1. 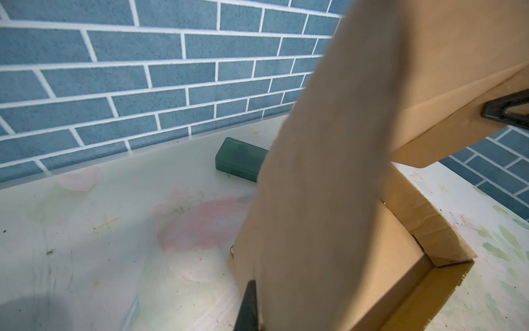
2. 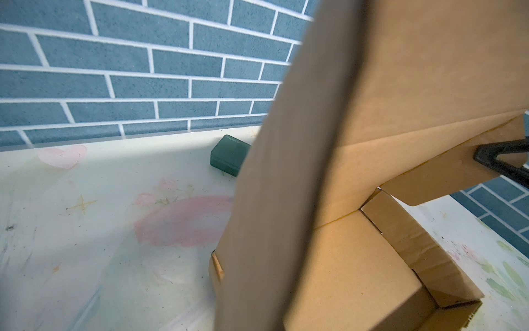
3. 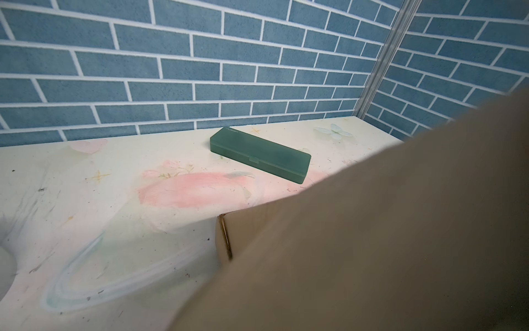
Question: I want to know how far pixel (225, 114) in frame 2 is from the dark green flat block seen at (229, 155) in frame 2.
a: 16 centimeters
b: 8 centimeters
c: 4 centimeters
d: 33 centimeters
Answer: a

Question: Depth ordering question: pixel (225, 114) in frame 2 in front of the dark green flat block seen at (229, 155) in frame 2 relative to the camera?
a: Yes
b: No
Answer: b

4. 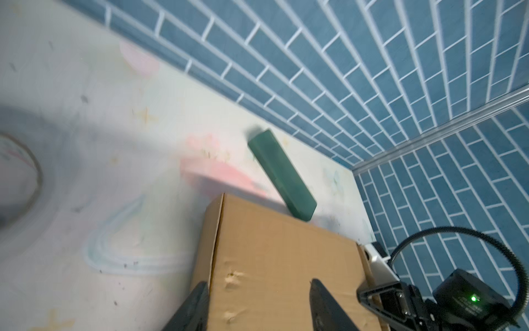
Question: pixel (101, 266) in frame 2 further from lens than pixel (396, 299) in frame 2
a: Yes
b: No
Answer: b

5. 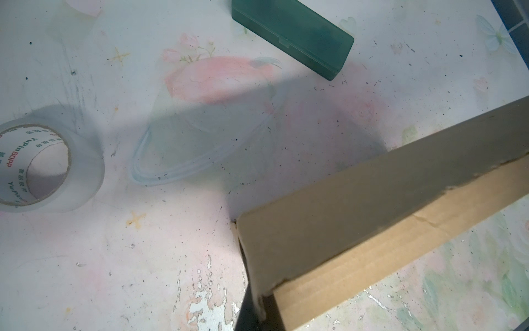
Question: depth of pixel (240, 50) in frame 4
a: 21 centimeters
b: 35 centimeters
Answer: b

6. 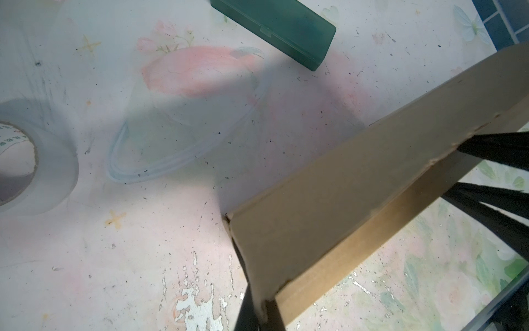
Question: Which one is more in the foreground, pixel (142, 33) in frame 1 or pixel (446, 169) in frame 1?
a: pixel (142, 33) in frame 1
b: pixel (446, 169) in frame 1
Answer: a

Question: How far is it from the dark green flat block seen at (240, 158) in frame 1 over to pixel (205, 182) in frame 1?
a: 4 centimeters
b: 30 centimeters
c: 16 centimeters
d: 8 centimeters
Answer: d

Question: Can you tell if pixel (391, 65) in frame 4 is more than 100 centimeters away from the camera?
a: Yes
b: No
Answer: b

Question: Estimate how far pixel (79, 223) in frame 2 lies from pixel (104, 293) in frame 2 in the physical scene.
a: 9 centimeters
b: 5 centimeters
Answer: a

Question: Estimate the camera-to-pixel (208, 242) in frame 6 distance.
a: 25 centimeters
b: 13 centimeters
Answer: a

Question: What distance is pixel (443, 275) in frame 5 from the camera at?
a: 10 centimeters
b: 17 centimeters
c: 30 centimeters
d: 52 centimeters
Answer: c

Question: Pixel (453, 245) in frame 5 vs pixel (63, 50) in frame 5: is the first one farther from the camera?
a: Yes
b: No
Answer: a

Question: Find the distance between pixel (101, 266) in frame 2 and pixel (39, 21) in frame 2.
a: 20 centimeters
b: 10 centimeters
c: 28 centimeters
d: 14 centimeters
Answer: c

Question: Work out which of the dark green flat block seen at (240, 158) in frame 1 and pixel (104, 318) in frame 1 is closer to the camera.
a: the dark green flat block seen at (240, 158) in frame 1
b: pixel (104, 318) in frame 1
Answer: b

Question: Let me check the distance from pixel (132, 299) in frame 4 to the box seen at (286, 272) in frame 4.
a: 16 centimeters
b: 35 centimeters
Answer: a

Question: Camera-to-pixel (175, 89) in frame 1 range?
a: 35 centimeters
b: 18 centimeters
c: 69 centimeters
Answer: a

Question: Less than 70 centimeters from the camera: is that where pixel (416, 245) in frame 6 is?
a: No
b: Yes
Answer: b

